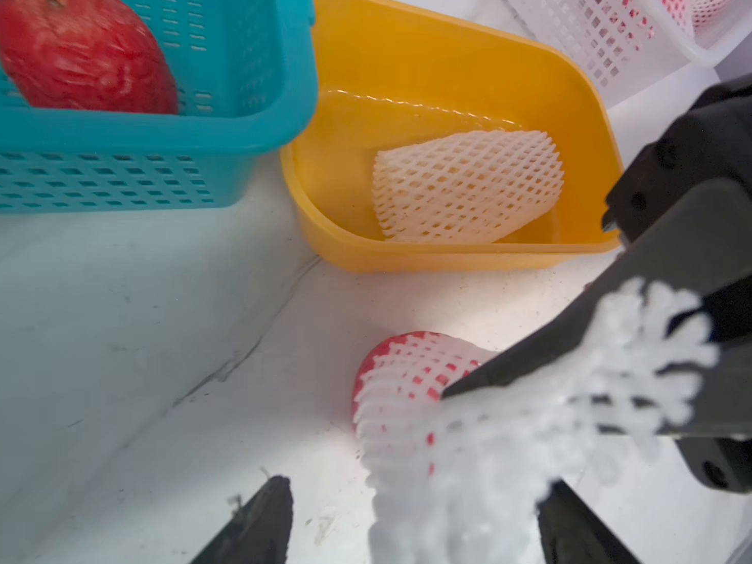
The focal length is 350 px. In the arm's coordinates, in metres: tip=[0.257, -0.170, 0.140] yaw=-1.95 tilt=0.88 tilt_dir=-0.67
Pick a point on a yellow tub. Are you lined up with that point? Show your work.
Yellow tub: pixel (416, 100)
Spot straight below the gripper: (351, 465)
Offset right in the image ≈ 0.032 m
Offset up in the image ≈ 0.258 m
Image right, in the arm's axes = (cos(yaw), sin(yaw)) = (cos(-1.95), sin(-1.95)) = (-0.370, -0.929)
Image up, in the arm's axes = (-sin(yaw), cos(yaw)) = (0.929, -0.370)
Move = offset right · image right + offset up · image up = 0.032 · (-0.370, -0.929) + 0.258 · (0.929, -0.370) = (0.228, -0.125) m
Goal = tip + move = (0.257, -0.170) + (0.228, -0.125) = (0.485, -0.295) m
Distance to move = √(0.228² + (-0.125)²) = 0.260 m
Lined up (within 0.02 m)? 0.260 ≥ 0.02, so no
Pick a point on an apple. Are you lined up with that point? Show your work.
Apple: pixel (81, 57)
Spot straight below the gripper: (351, 465)
Offset right in the image ≈ -0.143 m
Offset up in the image ≈ 0.164 m
Image right, in the arm's axes = (cos(yaw), sin(yaw)) = (cos(-1.95), sin(-1.95)) = (-0.370, -0.929)
Image up, in the arm's axes = (-sin(yaw), cos(yaw)) = (0.929, -0.370)
Move = offset right · image right + offset up · image up = -0.143 · (-0.370, -0.929) + 0.164 · (0.929, -0.370) = (0.205, 0.072) m
Goal = tip + move = (0.257, -0.170) + (0.205, 0.072) = (0.462, -0.098) m
Distance to move = √(0.205² + 0.072²) = 0.217 m
Lined up (within 0.02 m)? 0.217 ≥ 0.02, so no
